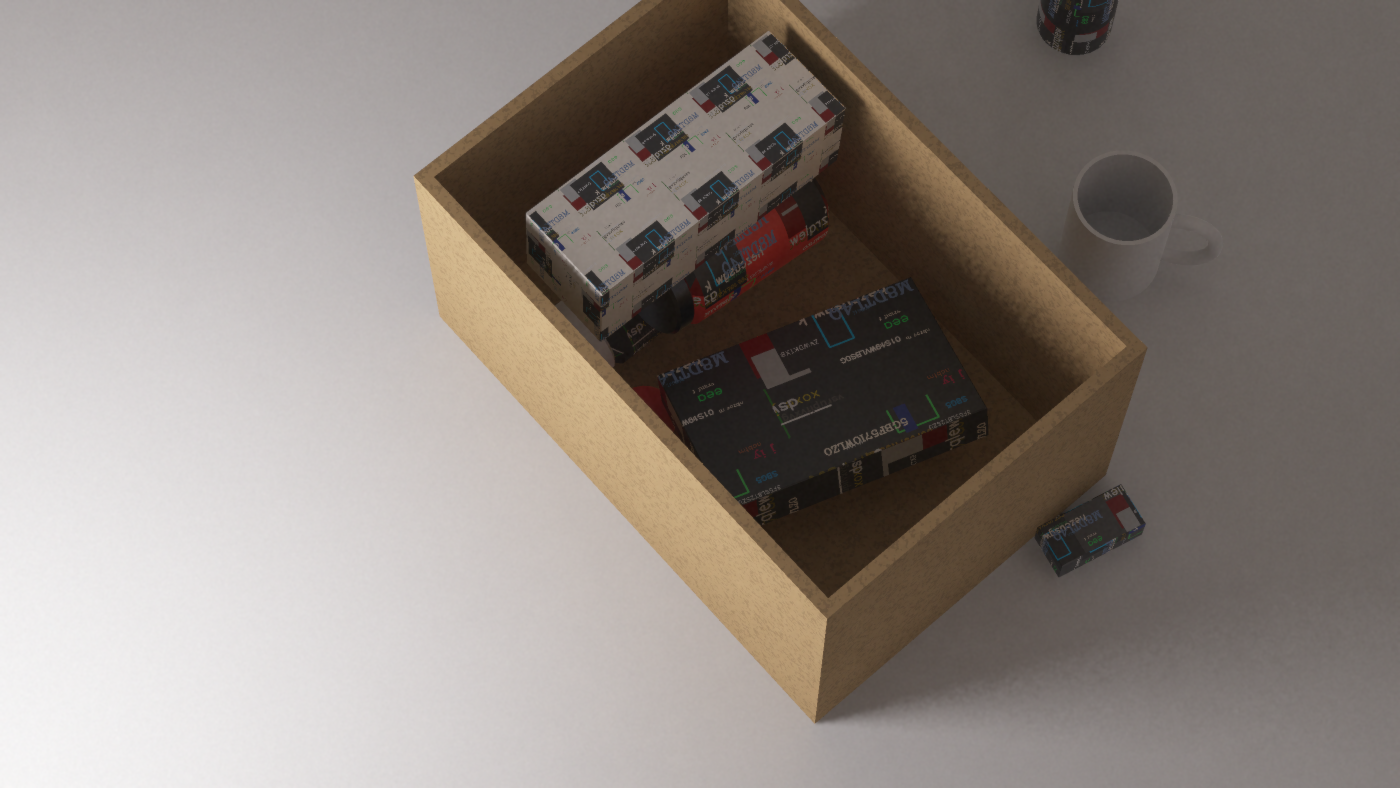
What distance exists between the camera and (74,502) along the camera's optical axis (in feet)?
7.144

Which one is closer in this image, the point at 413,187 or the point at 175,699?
the point at 175,699

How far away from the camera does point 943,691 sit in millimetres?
2129

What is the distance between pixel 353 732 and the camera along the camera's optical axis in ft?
6.952

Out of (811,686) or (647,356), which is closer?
(811,686)

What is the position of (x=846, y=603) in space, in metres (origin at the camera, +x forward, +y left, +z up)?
(1.923, -0.086, -0.122)

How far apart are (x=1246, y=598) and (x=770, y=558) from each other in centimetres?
38.8

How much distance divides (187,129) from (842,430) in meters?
0.525

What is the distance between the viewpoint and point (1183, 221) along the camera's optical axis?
7.101ft

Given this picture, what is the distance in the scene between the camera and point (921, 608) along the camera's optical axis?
2.086m

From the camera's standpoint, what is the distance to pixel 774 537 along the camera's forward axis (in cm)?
216.5

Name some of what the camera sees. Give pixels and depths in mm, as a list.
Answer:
- box (684, 185): 2033 mm

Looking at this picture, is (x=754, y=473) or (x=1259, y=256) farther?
(x=1259, y=256)

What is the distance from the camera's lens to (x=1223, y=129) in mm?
2280

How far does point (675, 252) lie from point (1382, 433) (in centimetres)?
51.0

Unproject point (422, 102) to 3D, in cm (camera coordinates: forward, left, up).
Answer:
(228.7, 19.3, 20.3)

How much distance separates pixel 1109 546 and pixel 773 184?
0.331m

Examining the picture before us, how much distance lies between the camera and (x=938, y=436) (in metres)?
2.096
